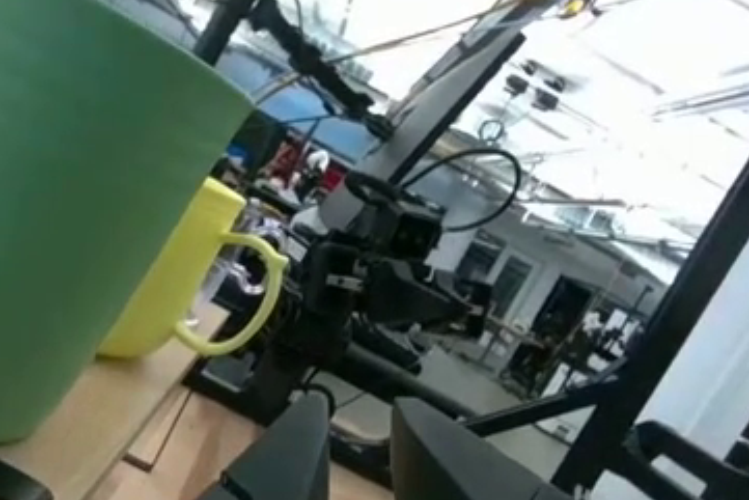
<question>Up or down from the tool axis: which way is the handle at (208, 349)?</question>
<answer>In the tool frame, pointing straight at the handle at (208, 349) requires the gripper to move down.</answer>
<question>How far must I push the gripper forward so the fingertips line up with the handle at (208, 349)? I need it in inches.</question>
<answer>Roughly 8.2 in ahead of the tips.</answer>
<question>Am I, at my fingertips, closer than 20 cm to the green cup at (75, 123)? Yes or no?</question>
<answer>yes</answer>
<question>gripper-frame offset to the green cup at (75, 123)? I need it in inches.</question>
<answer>In the gripper's frame, the offset from the fingertips to the green cup at (75, 123) is 2.5 in to the left, 1.7 in up and 2.6 in forward.</answer>
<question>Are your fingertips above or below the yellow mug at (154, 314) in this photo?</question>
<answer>The fingertips appear below the yellow mug at (154, 314) in the photo.</answer>
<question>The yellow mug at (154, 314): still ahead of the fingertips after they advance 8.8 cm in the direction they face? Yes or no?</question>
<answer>yes</answer>
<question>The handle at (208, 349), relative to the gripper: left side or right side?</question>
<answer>I'd say left.</answer>
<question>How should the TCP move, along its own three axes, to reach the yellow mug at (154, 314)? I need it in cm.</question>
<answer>You'd move 8.2 cm to the left, 5.8 cm down and 20.8 cm forward.</answer>
